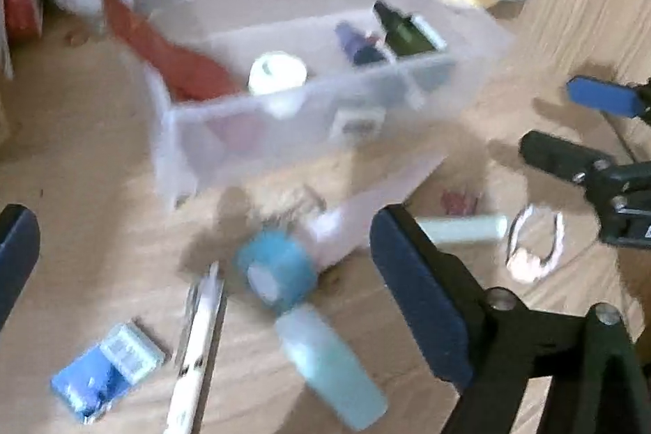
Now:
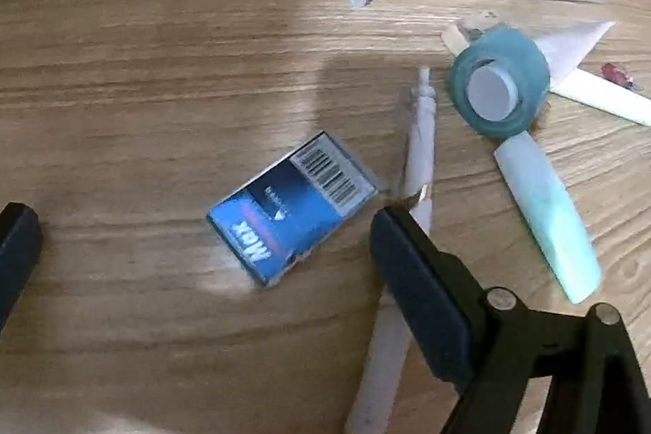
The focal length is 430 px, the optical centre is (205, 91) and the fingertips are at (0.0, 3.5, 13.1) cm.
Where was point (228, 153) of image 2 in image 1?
[64, 341]
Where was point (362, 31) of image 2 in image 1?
[170, 234]
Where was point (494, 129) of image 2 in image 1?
[272, 306]
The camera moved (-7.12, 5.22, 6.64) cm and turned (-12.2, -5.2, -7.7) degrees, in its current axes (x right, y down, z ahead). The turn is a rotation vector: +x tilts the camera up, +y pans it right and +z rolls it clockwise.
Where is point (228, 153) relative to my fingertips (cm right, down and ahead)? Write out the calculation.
Same point in image 1: (64, 341)
Lens distortion: too large to triangulate
Depth ≈ 13.5 cm
Right of the camera = (x − centre x) × depth ÷ focal length = (228 − 205) × 13.5 ÷ 430 = 0.7 cm
Down from the camera = (y − centre y) × depth ÷ focal length = (153 − 91) × 13.5 ÷ 430 = 1.9 cm
Offset = (right, down, depth) − fingertips = (0.7, 1.9, 13.5) − (0.0, 3.5, 13.1) = (0.7, -1.6, 0.4) cm
If I closed now, would that point be between the fingertips? maybe
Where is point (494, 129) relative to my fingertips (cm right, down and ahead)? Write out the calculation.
Same point in image 1: (272, 306)
Lens distortion: too large to triangulate
Depth ≈ 13.6 cm
Right of the camera ≈ 11.0 cm
Down from the camera ≈ 1.4 cm
Offset = (right, down, depth) − fingertips = (11.0, 1.4, 13.6) − (0.0, 3.5, 13.1) = (11.0, -2.1, 0.5) cm
If I closed now, would that point be between the fingertips? no
